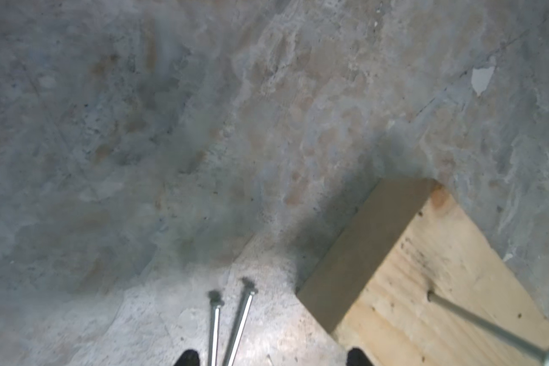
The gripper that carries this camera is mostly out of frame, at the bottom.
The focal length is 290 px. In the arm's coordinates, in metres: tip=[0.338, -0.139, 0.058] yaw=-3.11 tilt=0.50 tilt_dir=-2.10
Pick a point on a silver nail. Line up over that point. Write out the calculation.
Silver nail: pixel (250, 290)
Going straight down, the gripper lands at: (246, 302)
Gap right in the picture ≈ 0.002 m
Gap up in the picture ≈ 0.006 m
Picture right, in the arm's axes = (cos(yaw), sin(yaw)) = (cos(-3.11), sin(-3.11)) = (-1.000, -0.032)
Picture up, in the arm's axes = (-sin(yaw), cos(yaw)) = (0.032, -1.000)
Move = gap right · picture right + gap up · picture up = 0.002 · (-1.000, -0.032) + 0.006 · (0.032, -1.000) = (-0.002, -0.006) m
New position = tip + move = (0.338, -0.139) + (-0.002, -0.006) = (0.336, -0.145) m
Distance to move = √((-0.002)² + (-0.006)²) = 0.006 m
Lined up already (within 0.02 m)? 0.006 < 0.02, so yes
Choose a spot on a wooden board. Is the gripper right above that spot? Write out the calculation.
Wooden board: pixel (411, 246)
Going straight down, the gripper lands at: (246, 302)
Gap right in the picture ≈ 0.066 m
Gap up in the picture ≈ 0.029 m
Picture right, in the arm's axes = (cos(yaw), sin(yaw)) = (cos(-3.11), sin(-3.11)) = (-1.000, -0.032)
Picture up, in the arm's axes = (-sin(yaw), cos(yaw)) = (0.032, -1.000)
Move = gap right · picture right + gap up · picture up = 0.066 · (-1.000, -0.032) + 0.029 · (0.032, -1.000) = (-0.065, -0.031) m
New position = tip + move = (0.338, -0.139) + (-0.065, -0.031) = (0.273, -0.170) m
Distance to move = √((-0.065)² + (-0.031)²) = 0.072 m
Lined up (within 0.02 m)? 0.072 ≥ 0.02, so no
